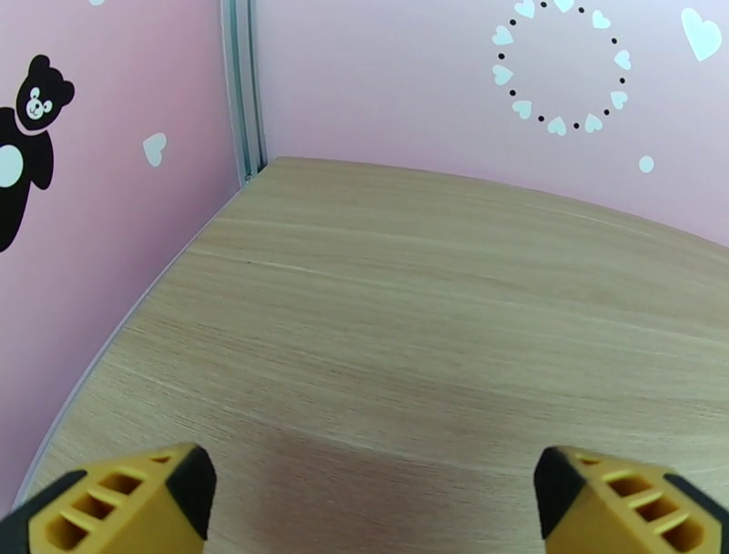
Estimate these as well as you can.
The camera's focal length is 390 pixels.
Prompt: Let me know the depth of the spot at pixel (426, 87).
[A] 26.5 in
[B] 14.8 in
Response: B

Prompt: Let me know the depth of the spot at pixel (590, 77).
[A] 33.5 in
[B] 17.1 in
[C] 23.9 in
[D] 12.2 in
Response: D

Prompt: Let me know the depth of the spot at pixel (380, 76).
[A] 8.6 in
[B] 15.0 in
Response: B

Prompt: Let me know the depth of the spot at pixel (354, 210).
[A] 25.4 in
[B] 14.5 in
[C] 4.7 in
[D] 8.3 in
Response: B

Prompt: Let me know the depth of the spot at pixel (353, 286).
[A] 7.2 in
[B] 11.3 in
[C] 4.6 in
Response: B

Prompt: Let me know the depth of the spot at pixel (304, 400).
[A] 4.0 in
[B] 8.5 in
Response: B

